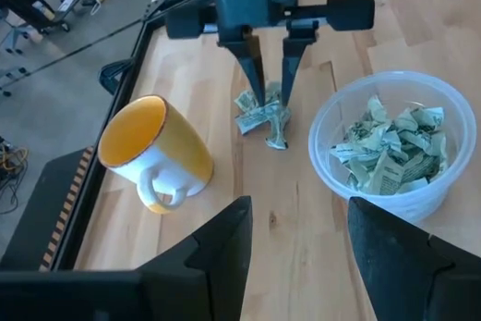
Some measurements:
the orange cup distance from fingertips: 20.3 cm
